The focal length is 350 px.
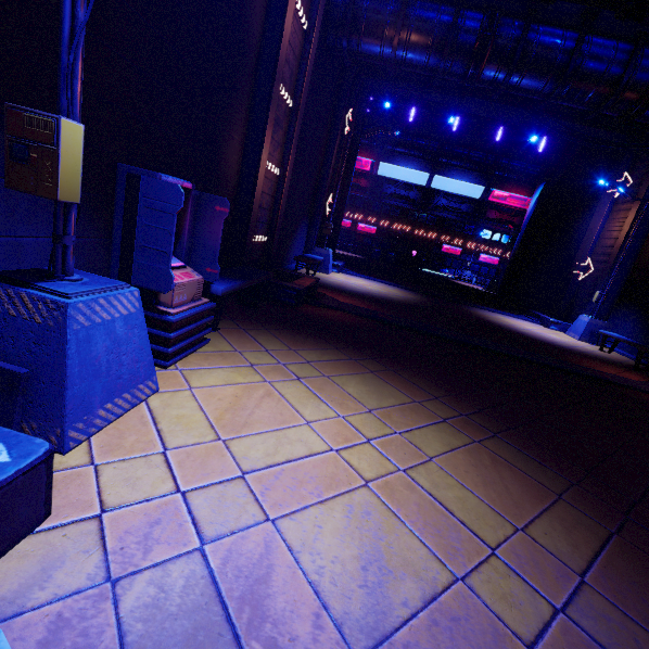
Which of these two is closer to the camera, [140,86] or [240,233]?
[140,86]

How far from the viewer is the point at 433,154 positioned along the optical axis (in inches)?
1203

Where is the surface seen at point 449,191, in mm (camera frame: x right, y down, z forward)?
(11562, -12221, 31740)

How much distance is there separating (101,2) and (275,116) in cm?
436

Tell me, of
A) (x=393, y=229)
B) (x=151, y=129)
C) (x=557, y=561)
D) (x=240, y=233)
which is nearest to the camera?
(x=557, y=561)

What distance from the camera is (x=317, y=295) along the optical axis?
8.96 metres

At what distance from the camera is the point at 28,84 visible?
3036 millimetres

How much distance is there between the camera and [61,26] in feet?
7.10

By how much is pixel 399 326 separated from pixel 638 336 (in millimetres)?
11142

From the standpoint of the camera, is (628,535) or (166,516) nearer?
(166,516)

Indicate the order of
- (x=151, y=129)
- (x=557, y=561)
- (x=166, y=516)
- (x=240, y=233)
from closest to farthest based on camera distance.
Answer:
(x=166, y=516)
(x=557, y=561)
(x=151, y=129)
(x=240, y=233)

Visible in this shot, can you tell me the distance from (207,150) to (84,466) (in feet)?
17.8

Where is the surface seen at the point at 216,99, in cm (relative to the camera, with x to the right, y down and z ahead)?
(-180, -377, 588)

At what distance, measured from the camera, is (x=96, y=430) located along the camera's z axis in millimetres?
2650

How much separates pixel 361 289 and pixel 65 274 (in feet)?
36.7

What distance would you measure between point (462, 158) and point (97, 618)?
3527 centimetres

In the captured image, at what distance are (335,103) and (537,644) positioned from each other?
16.8 metres

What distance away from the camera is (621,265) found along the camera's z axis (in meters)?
14.4

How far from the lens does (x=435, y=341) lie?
804 cm

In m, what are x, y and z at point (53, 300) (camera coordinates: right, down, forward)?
(-1.78, -0.16, 2.33)

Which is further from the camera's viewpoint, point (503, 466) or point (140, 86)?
point (140, 86)

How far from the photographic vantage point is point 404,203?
33529 millimetres

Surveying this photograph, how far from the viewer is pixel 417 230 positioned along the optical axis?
45.6 meters
